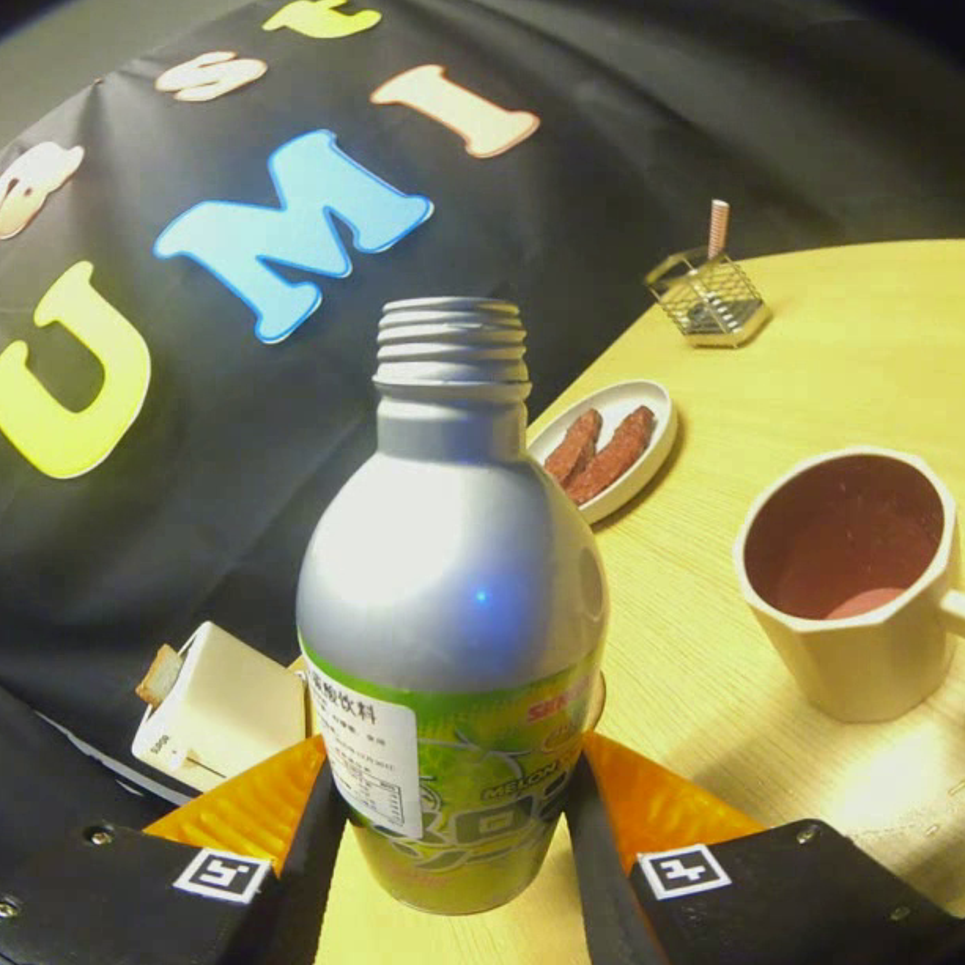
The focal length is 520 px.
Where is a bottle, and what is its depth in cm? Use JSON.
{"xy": [451, 606], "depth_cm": 8.1}
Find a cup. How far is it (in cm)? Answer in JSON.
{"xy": [877, 583], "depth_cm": 18.2}
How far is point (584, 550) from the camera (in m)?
0.094
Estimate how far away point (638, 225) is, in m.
0.718
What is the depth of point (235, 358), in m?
0.634
